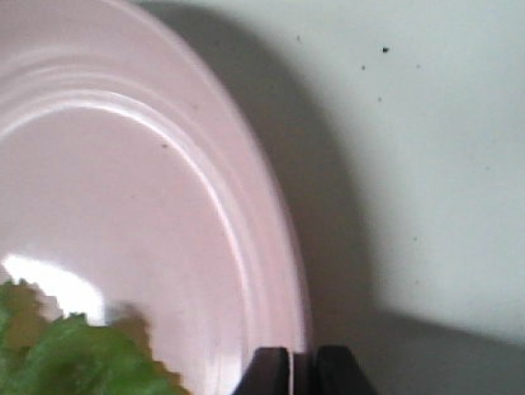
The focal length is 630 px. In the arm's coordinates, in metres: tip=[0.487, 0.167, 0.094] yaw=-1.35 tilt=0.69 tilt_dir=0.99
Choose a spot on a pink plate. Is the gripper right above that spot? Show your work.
Pink plate: pixel (77, 155)
Where the gripper would land: (305, 394)
Gap right in the image ~ -0.085 m
Gap up in the image ~ 0.059 m
Image right, in the arm's axes = (cos(yaw), sin(yaw)) = (cos(-1.35), sin(-1.35)) = (0.219, -0.976)
Image up, in the arm's axes = (-sin(yaw), cos(yaw)) = (0.976, 0.219)
Move = gap right * image right + gap up * image up = -0.085 * (0.219, -0.976) + 0.059 * (0.976, 0.219) = (0.039, 0.096) m
New position = tip + move = (0.487, 0.167) + (0.039, 0.096) = (0.526, 0.263) m
Length of the move = sqrt(0.039**2 + 0.096**2) = 0.104 m
Lined up (within 0.02 m)? 0.104 >= 0.02, so no
